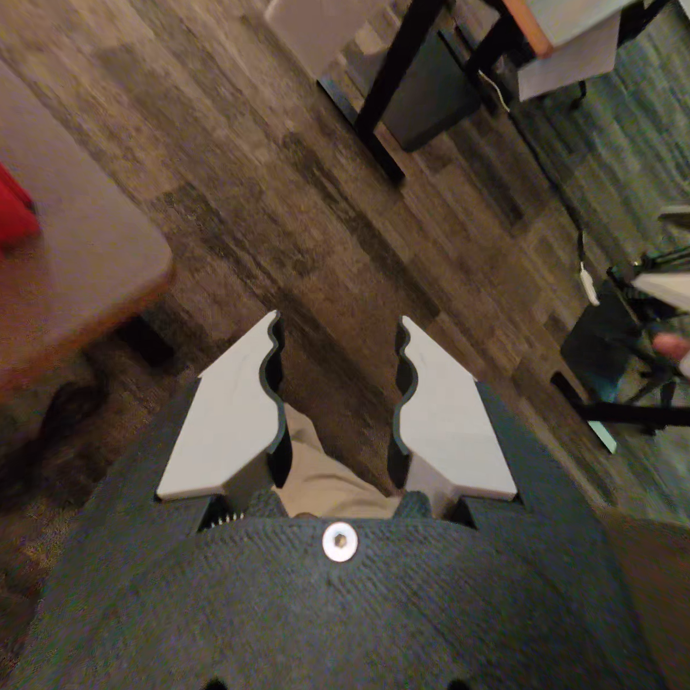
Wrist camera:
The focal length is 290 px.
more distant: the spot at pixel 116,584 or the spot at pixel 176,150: spot at pixel 176,150
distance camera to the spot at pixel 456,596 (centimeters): 4
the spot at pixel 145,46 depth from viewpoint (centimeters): 105
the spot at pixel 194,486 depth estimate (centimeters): 6
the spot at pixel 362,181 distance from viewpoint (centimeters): 132
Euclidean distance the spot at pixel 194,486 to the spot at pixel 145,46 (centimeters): 164
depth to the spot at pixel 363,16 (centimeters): 104
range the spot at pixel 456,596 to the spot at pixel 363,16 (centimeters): 158
